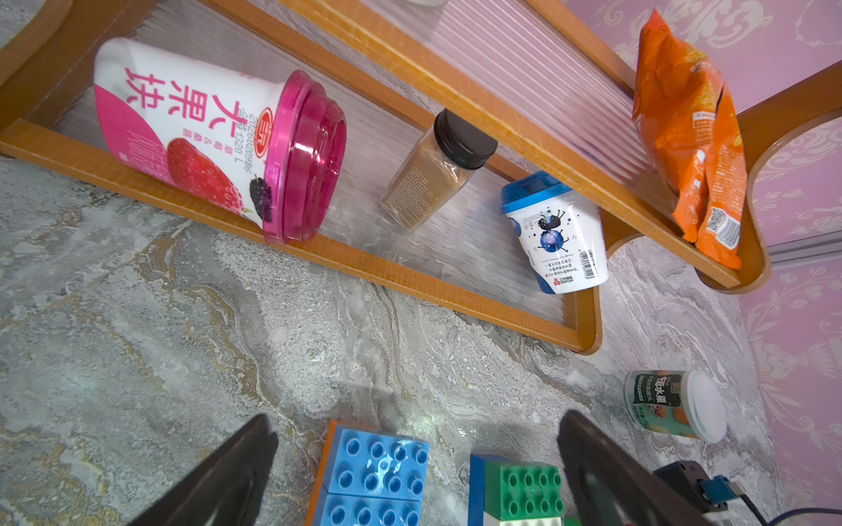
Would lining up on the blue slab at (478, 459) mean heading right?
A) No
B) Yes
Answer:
B
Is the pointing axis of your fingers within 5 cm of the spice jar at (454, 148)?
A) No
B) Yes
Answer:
A
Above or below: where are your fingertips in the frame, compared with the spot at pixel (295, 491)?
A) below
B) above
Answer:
B
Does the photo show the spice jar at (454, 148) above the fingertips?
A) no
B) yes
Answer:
B
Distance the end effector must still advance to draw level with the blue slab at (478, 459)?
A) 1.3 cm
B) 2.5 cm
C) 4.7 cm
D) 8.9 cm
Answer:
D
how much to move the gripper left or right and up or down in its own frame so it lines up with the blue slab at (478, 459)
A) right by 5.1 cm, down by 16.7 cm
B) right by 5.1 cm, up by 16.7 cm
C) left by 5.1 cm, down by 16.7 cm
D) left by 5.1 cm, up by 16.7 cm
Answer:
A
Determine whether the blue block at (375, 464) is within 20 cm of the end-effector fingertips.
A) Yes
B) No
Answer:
A
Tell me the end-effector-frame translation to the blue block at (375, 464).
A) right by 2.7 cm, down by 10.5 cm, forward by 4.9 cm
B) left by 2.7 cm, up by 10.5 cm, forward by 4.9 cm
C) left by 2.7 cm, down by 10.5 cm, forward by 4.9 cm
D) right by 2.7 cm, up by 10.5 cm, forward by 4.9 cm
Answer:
C
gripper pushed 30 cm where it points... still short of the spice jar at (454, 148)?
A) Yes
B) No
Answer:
B
